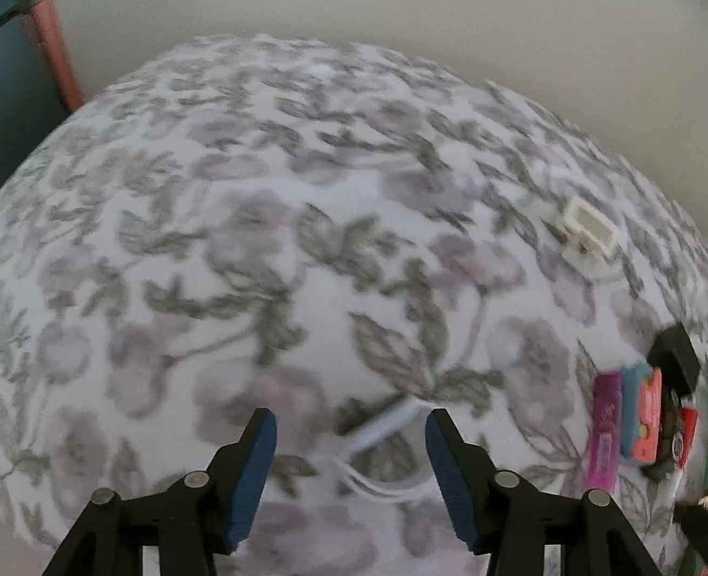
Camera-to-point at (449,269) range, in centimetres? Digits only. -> 20.6
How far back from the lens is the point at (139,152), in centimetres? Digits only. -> 26.8
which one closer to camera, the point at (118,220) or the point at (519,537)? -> point at (519,537)
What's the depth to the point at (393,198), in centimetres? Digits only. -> 23.1
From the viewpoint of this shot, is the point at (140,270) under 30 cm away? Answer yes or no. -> Yes
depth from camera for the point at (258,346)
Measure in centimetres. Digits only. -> 17.5
